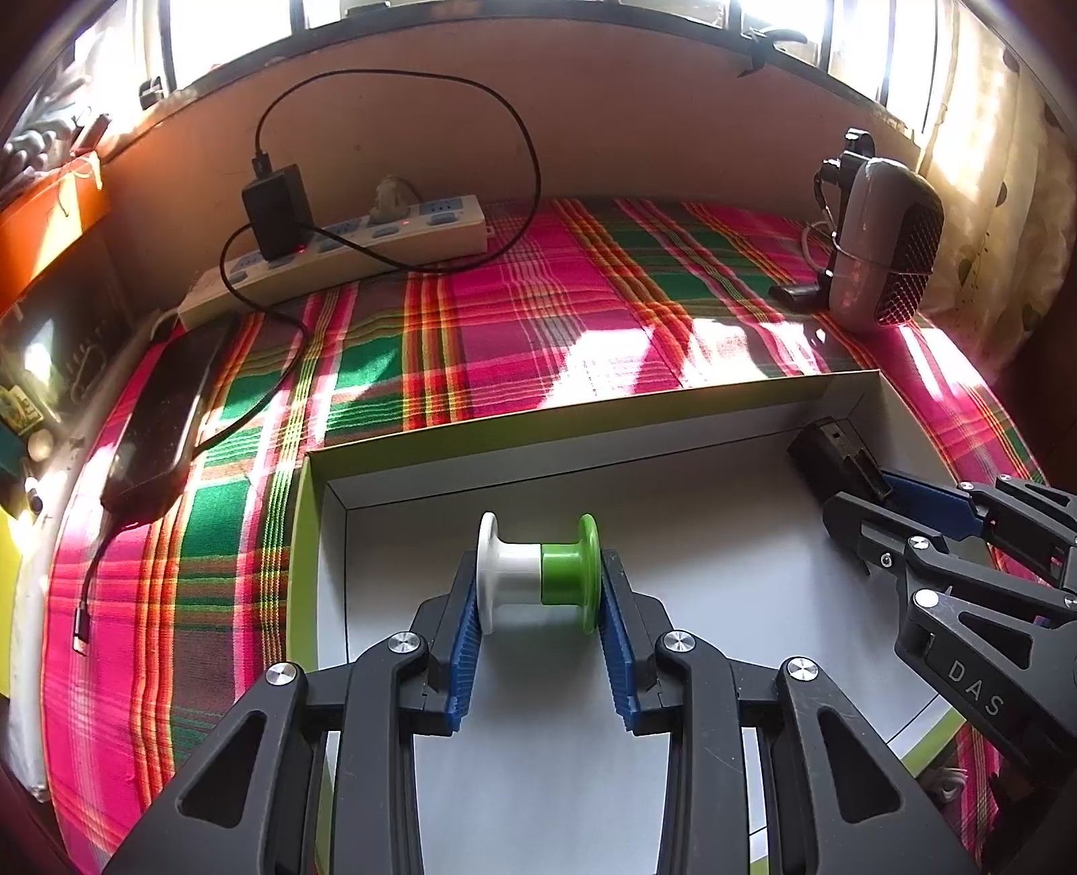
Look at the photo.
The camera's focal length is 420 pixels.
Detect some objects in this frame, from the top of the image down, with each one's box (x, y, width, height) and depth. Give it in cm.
1. white plug: [370, 175, 39, 49]; 25.8 cm
2. white power strip: [178, 195, 309, 135]; 24.7 cm
3. white shallow box: [288, 372, 673, 503]; 14.4 cm

